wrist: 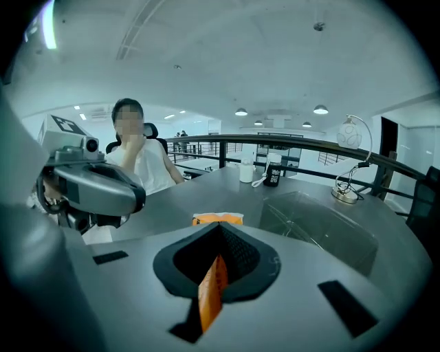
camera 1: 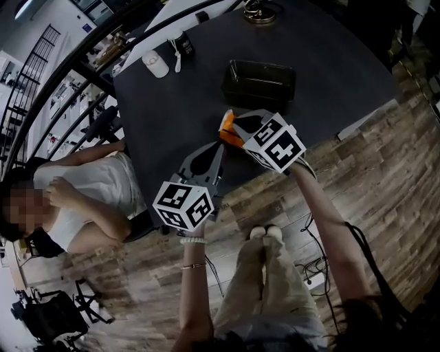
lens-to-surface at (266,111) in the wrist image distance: 4.80 m
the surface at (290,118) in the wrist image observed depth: 4.46 m
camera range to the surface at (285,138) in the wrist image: 0.65 m
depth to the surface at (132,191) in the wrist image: 0.07 m
